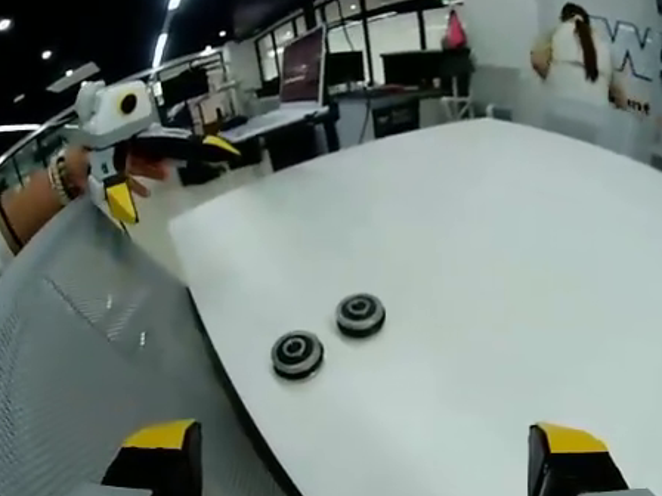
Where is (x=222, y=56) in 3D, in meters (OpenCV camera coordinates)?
(-2.022, -3.437, 4.613)

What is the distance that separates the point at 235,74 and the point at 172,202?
10.629 ft

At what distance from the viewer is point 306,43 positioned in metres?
0.764

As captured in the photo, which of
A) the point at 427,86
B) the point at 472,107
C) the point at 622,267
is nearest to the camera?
the point at 622,267

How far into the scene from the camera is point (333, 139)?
3.037 feet

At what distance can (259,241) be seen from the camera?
0.448 meters

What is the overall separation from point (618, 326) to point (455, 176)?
1.353ft

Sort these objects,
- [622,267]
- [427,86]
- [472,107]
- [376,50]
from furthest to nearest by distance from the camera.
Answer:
[376,50] → [427,86] → [472,107] → [622,267]

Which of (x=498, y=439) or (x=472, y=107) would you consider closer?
(x=498, y=439)

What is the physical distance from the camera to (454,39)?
74.83 inches

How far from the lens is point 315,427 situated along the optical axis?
7.87 inches

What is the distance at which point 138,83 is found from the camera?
10.21 inches

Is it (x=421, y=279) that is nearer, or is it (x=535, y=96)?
(x=421, y=279)

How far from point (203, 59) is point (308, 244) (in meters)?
5.784

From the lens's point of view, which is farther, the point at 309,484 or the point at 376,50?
the point at 376,50

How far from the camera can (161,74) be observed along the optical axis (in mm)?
4330

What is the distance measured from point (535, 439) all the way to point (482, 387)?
5.13 inches

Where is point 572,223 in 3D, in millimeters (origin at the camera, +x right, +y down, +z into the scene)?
(356, -45, 364)

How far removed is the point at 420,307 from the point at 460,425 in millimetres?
125

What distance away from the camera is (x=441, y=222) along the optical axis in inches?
16.20

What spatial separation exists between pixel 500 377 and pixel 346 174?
499 millimetres

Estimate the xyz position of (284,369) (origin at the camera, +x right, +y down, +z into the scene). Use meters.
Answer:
(-0.039, 0.096, 0.235)

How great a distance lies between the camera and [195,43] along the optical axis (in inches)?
168.21
